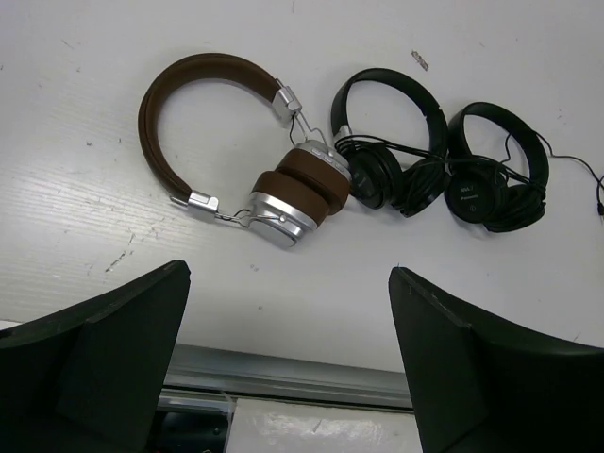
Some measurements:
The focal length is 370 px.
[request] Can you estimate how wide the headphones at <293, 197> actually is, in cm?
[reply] 19.4
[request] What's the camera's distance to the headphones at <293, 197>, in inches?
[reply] 12.6
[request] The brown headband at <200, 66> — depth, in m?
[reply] 0.346
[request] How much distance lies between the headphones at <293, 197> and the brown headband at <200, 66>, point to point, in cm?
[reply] 15.5
